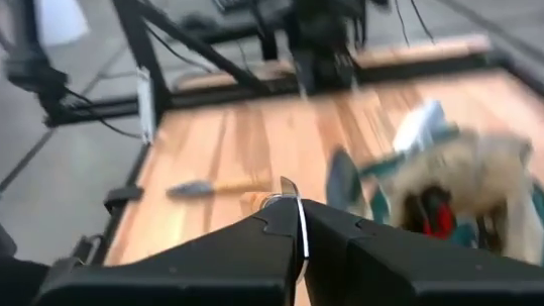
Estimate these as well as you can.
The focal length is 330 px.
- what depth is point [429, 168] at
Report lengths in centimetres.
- 33.9 centimetres.
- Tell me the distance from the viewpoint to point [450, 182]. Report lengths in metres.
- 0.334 metres.
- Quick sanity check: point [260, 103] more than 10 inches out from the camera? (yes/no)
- Yes.
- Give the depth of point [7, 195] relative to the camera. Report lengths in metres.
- 1.820 metres.
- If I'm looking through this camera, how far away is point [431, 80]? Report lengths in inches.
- 27.5 inches.
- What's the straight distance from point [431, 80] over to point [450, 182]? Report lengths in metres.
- 0.437 metres.
